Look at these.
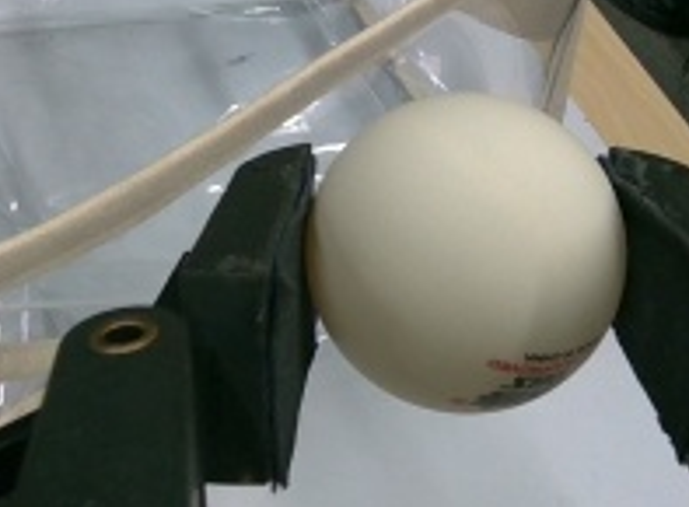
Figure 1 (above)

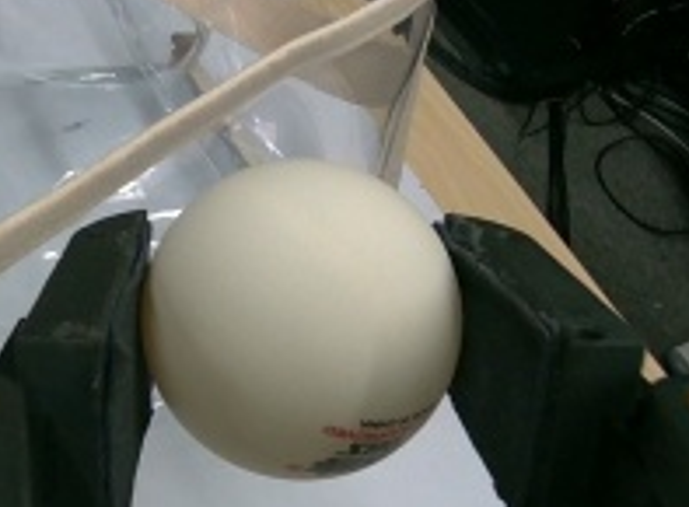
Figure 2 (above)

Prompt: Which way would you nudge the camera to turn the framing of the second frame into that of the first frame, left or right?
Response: left

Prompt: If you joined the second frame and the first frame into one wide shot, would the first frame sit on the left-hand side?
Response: yes

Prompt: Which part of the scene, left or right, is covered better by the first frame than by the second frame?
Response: left

